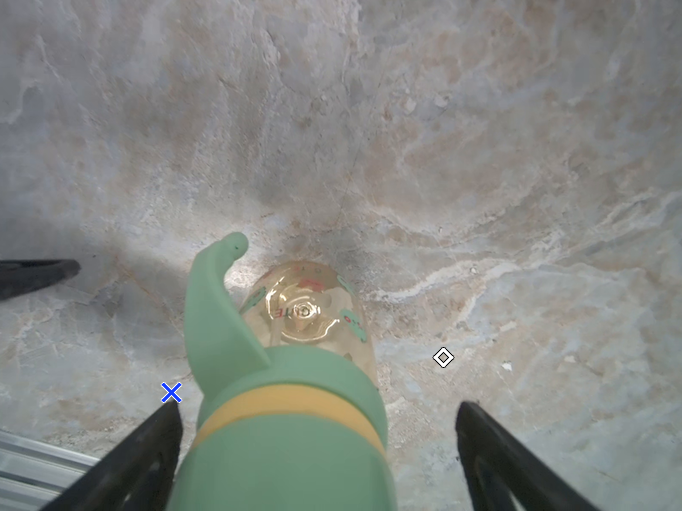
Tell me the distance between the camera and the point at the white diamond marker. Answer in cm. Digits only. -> 20.3
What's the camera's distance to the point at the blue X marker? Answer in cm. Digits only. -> 19.5
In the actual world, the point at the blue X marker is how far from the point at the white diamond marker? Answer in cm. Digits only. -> 19.1
